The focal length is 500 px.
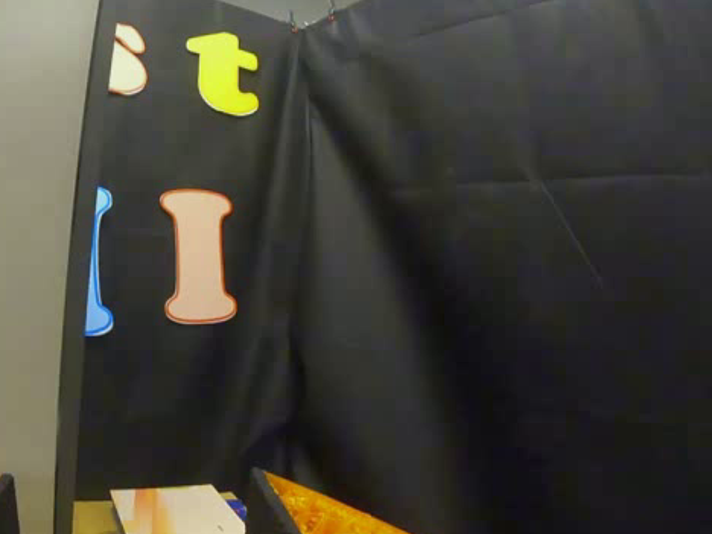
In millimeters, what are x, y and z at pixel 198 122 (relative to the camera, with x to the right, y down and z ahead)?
(-342, -384, 1045)

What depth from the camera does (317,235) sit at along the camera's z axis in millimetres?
1172

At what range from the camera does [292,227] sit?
3.924ft

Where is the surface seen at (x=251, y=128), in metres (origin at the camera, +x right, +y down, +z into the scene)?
(-0.239, -0.391, 1.160)

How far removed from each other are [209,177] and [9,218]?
2.664 ft

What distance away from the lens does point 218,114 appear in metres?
1.092

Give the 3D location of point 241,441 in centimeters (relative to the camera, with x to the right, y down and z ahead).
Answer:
(-23.9, 46.2, 105.2)

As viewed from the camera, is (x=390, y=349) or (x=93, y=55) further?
(x=390, y=349)

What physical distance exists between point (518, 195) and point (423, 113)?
0.305 meters

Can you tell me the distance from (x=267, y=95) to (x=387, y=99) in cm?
34.8

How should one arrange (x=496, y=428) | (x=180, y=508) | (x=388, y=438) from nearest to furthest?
(x=180, y=508), (x=496, y=428), (x=388, y=438)

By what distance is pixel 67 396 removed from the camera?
0.290 meters

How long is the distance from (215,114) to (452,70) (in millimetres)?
573

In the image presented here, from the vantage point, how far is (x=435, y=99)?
993 millimetres

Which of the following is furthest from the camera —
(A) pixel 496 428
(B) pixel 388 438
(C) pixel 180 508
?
(B) pixel 388 438

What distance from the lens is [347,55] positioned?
1.186 m

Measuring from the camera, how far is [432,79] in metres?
1.002

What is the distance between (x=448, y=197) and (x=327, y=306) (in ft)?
1.268

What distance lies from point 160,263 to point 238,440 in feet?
1.653

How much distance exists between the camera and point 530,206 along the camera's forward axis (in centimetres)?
83.9

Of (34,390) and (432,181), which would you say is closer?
(34,390)

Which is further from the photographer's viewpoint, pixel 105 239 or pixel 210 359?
pixel 210 359

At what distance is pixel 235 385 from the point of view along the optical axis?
1.041m
